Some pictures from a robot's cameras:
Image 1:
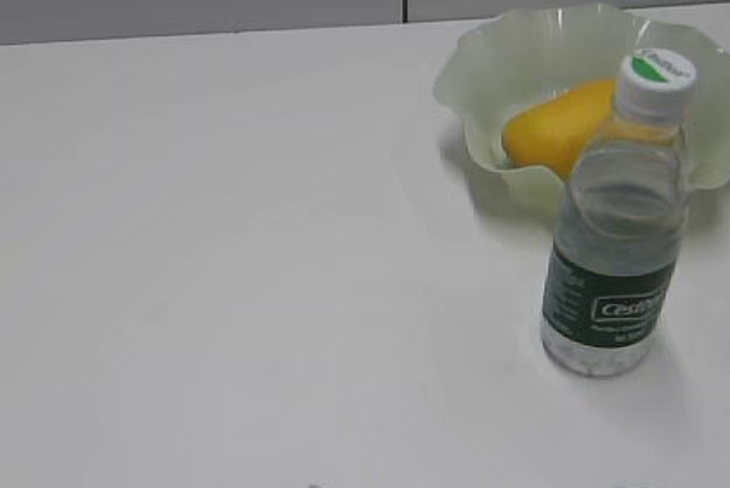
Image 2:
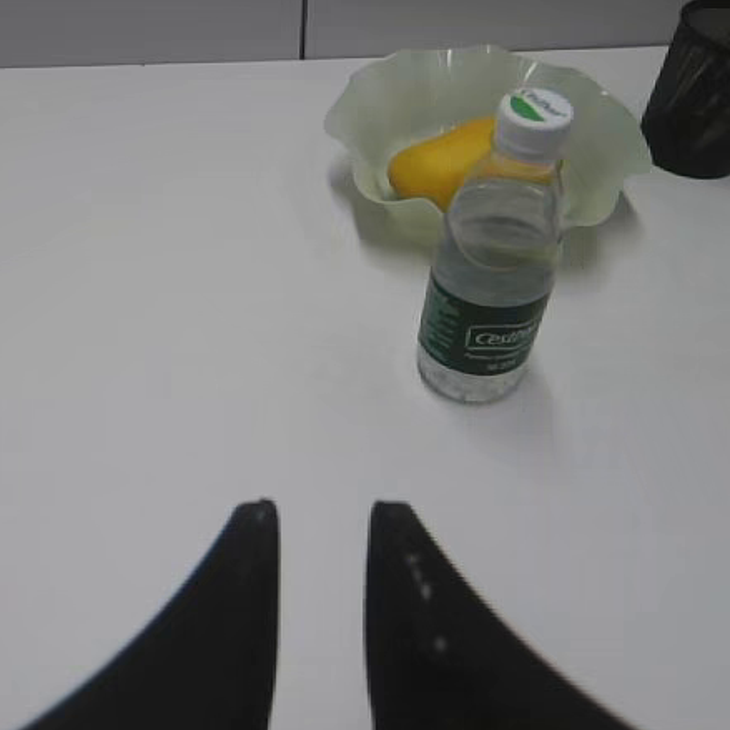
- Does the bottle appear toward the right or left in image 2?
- right
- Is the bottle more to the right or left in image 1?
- right
